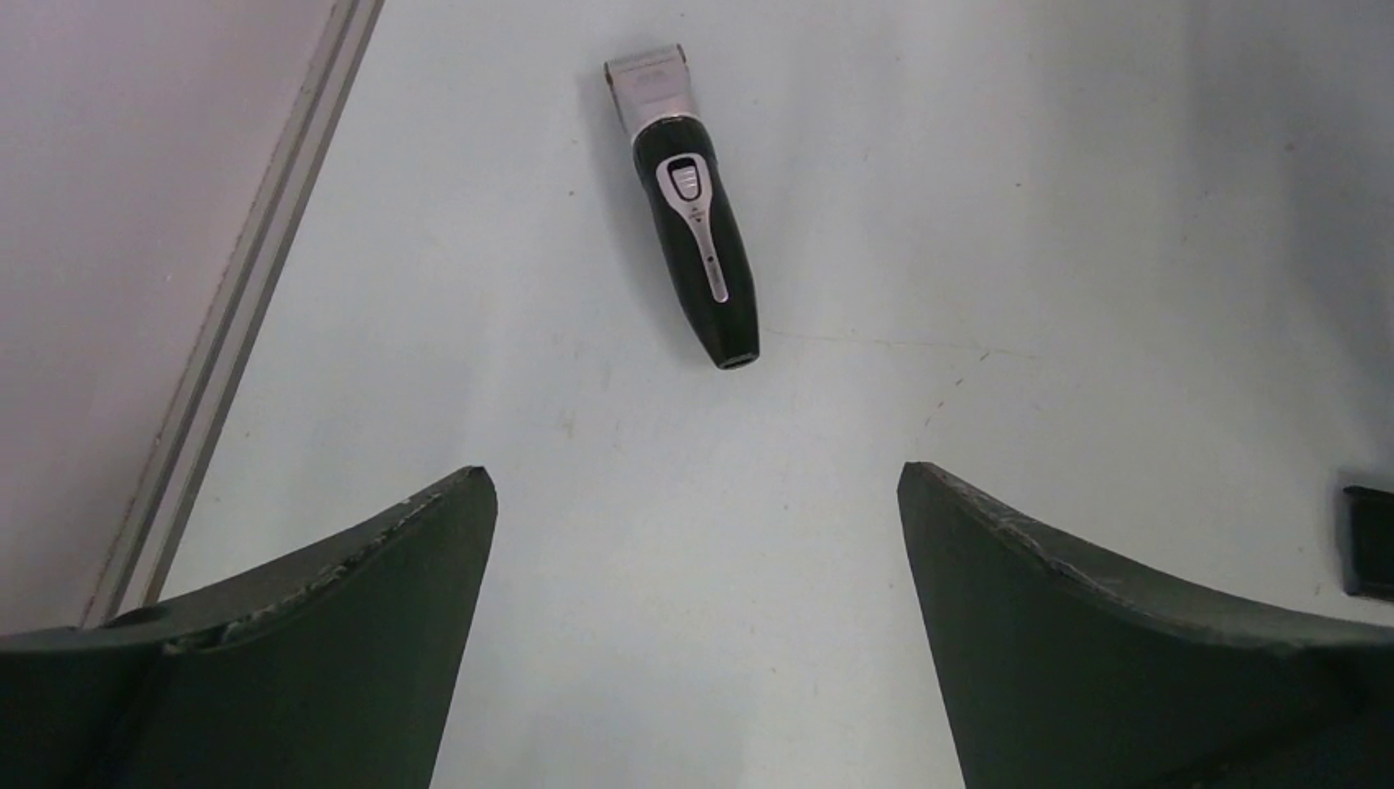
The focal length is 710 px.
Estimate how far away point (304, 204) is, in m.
0.391
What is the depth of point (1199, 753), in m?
0.061
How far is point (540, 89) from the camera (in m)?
0.399
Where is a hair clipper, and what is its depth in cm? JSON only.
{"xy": [697, 247], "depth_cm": 32.7}
